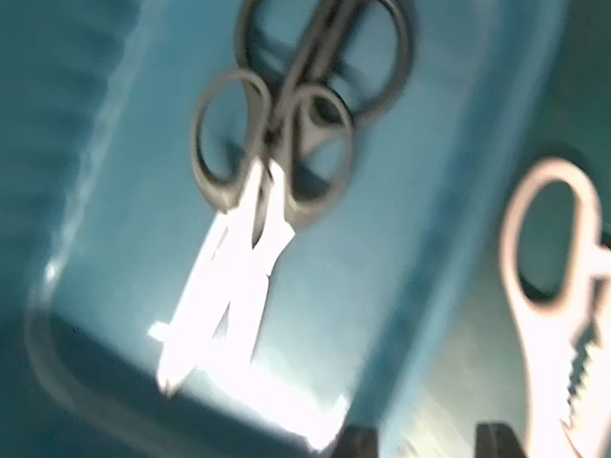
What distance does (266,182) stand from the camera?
22.8 cm

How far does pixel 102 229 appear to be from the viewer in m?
0.253

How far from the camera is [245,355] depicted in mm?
244

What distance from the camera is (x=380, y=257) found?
0.749 ft

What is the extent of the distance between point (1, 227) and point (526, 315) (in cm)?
19.5

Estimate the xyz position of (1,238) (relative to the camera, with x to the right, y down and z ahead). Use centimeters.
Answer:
(-10.7, 0.1, 23.4)

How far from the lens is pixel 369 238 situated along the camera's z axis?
0.750 feet

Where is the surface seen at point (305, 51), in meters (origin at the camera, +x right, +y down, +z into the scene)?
(0.001, -0.063, 0.220)

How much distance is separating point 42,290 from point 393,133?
15.2 cm

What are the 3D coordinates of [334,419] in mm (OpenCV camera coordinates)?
(14, 67, 239)

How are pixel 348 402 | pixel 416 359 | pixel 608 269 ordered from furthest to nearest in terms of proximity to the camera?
pixel 348 402, pixel 608 269, pixel 416 359

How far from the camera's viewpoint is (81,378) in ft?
0.851

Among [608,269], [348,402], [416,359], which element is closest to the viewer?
[416,359]

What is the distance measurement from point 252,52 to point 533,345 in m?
0.152

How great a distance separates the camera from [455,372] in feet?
0.755

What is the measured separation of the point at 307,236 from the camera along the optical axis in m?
0.234

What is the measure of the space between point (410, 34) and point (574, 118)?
7.1cm

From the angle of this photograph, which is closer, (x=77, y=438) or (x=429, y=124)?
(x=429, y=124)

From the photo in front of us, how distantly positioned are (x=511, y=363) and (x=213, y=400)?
0.117m

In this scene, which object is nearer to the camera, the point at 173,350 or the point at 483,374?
the point at 483,374

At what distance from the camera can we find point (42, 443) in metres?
0.244

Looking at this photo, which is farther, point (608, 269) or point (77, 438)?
point (77, 438)

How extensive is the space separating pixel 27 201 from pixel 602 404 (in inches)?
8.92
